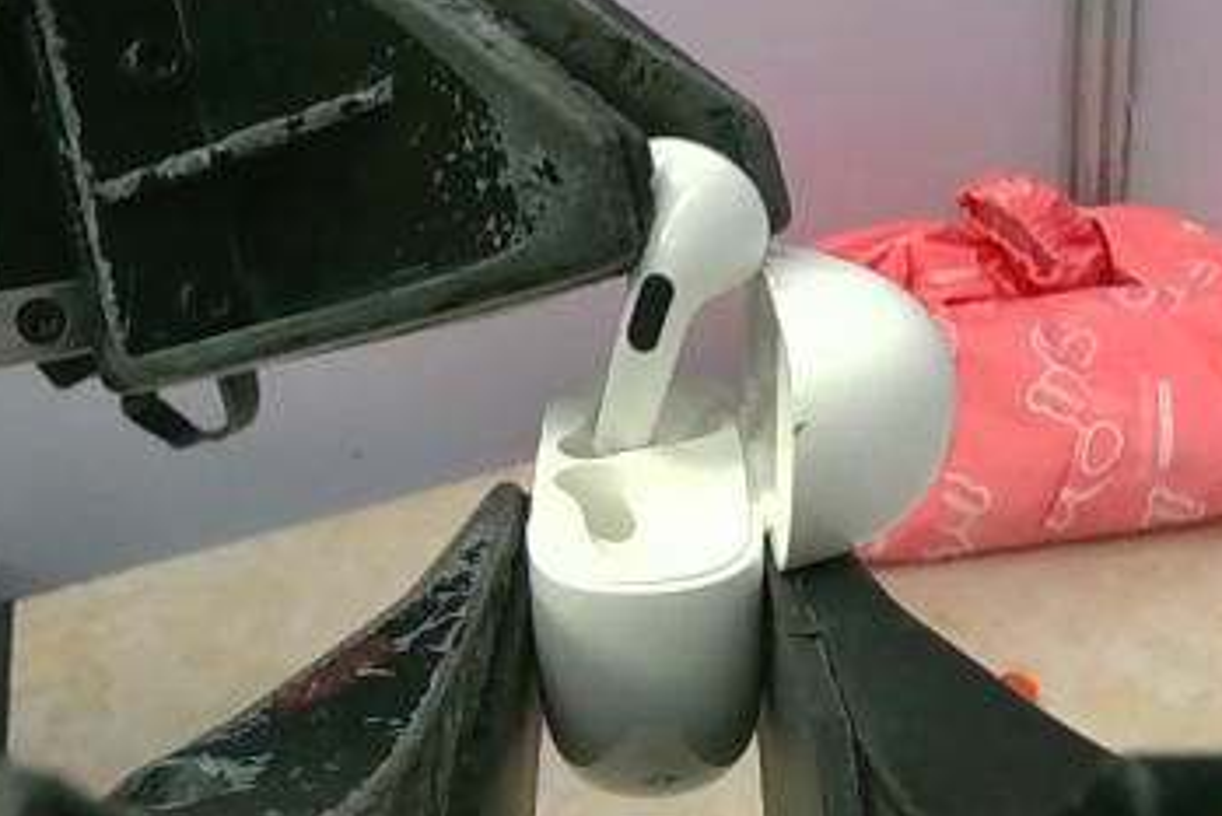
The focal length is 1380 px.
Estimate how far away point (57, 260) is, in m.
0.177
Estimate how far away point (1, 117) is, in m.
0.175
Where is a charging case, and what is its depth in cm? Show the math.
Location: (653, 544)
Opposite edges: (548, 719), (867, 270)
Apparent span = √((867 − 548)² + (719 − 270)²) = 551 px
True span ≈ 4.8 cm
Distance from the camera = focal length × true span / apparent span = 1380 × 4.8 / 551 = 12.0 cm
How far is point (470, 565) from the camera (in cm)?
11.8
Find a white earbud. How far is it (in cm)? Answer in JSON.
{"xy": [709, 229], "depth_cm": 12.5}
